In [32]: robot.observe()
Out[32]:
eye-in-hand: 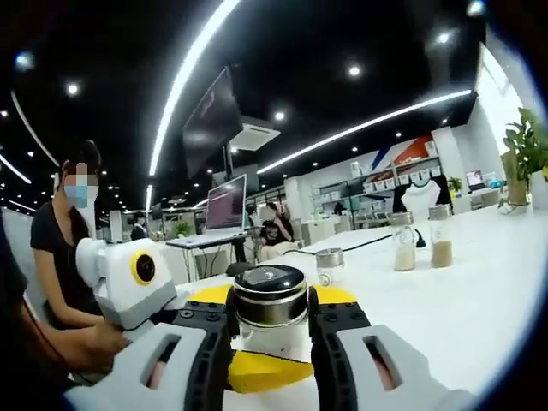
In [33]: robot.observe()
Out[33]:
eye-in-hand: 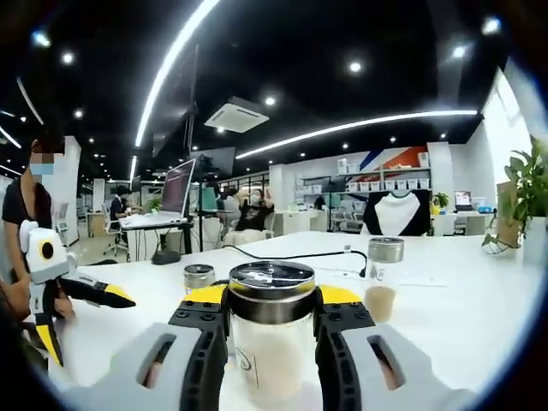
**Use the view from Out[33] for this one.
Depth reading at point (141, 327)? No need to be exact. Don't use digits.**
sixteen centimetres

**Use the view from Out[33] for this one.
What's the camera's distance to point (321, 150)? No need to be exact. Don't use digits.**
five hundred twenty-four centimetres

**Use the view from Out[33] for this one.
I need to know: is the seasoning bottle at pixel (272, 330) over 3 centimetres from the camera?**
yes

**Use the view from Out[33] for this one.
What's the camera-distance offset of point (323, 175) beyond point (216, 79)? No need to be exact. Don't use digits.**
three hundred six centimetres

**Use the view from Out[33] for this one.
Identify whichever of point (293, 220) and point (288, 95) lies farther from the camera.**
point (293, 220)

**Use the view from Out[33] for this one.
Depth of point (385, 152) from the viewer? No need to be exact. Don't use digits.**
four hundred twenty-one centimetres

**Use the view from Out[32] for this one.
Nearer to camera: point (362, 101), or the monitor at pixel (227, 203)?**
the monitor at pixel (227, 203)

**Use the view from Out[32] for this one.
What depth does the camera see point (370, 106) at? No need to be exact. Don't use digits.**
two hundred ninety-four centimetres

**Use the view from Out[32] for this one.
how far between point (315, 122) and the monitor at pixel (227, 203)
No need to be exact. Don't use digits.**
three hundred fifty-two centimetres

